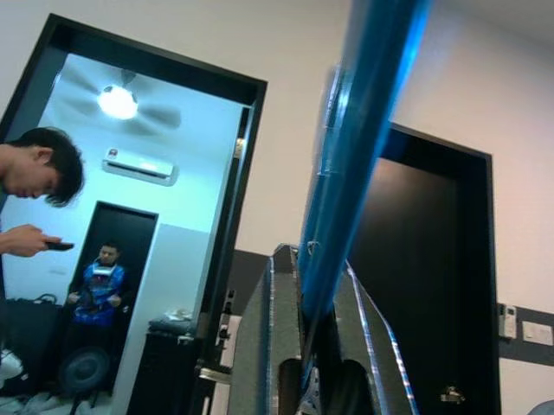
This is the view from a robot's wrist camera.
From where this photo was taken, how far away is the person at (30, 187)? No need to be exact. Tell me briefly.
It's 96 cm away.
camera to the surface at (343, 400) distance pls
No need to be exact. Tell me briefly.
Its depth is about 7 cm.
Quick sanity check: the surface at (254, 115) more than 200 cm out from the camera? Write 1 for yes and 0 for no.
0
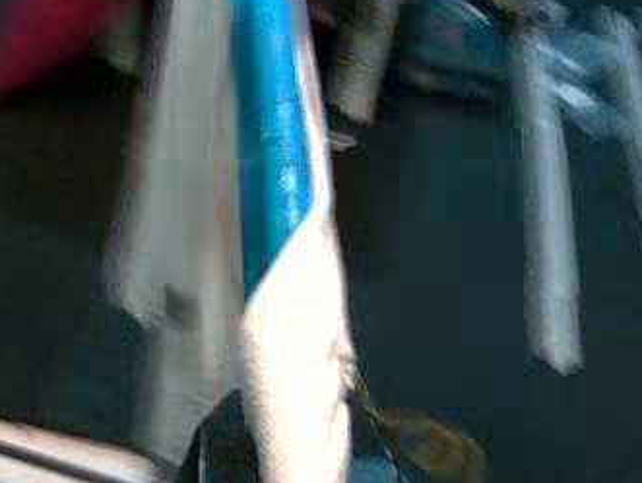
From where this photo was taken, how far away is the surface at (319, 322)? No need to be exact. Tell me briefly.
It's 8 cm away.
camera to the surface at (249, 39) distance pls
No need to be exact. Tell me briefly.
Its depth is about 11 cm.
Quick sanity check: the surface at (344, 421) more than 10 cm out from the camera? Write 1 for yes and 0 for no.
0
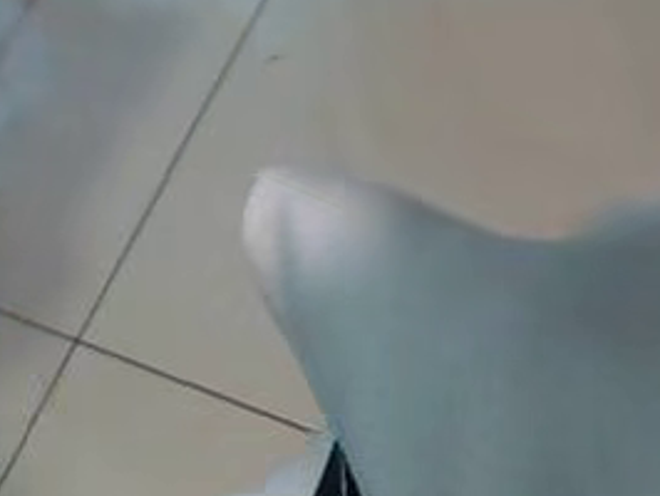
From where this photo was taken, how far away is the surface at (552, 489)? No need to be exact. Tell me briefly.
It's 7 cm away.
camera to the surface at (122, 432) distance pls
No need to be exact. Tell me briefly.
Its depth is about 89 cm.
Quick sanity check: the surface at (125, 266) more than 150 cm out from the camera? Write 1 for yes and 0 for no.
0
